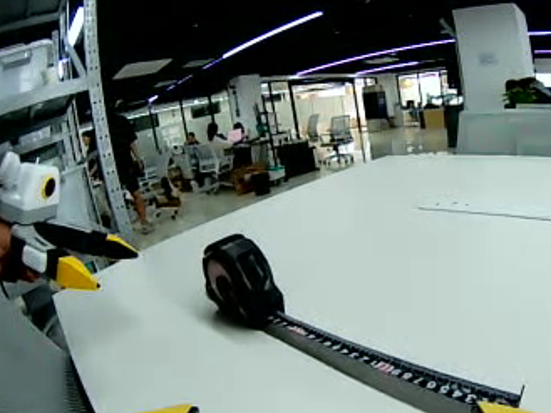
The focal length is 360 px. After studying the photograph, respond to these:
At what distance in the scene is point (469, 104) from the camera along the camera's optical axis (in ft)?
15.59

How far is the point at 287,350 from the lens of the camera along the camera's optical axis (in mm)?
290

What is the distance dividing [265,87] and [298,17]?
1.34m

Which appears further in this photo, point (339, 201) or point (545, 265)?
point (339, 201)

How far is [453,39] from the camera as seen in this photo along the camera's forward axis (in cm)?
485.7

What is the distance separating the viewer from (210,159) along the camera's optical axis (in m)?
5.64

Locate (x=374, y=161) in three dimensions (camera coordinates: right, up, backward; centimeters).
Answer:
(34.3, 16.3, -120.8)

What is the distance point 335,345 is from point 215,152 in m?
5.56

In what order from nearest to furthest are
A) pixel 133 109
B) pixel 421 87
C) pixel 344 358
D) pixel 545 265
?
pixel 344 358 → pixel 545 265 → pixel 421 87 → pixel 133 109

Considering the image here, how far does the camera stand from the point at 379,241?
47.9 centimetres

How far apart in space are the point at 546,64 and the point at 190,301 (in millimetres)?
7120

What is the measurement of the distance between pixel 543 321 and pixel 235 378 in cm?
26.7

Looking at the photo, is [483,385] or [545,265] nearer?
[483,385]

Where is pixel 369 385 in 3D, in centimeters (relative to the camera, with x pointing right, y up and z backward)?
(6.4, -12.7, -22.2)

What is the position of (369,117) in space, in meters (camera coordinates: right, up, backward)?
(1.385, 1.375, -5.157)

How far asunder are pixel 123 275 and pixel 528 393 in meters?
0.61

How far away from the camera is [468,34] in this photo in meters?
4.47

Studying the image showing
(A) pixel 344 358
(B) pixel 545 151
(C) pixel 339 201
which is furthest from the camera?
(B) pixel 545 151

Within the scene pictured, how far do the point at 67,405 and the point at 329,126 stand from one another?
17.041ft

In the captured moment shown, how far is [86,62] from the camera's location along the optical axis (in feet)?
3.21

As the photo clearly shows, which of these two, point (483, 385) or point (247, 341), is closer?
point (483, 385)

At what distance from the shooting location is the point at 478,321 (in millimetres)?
254

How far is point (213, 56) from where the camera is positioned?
5520 millimetres
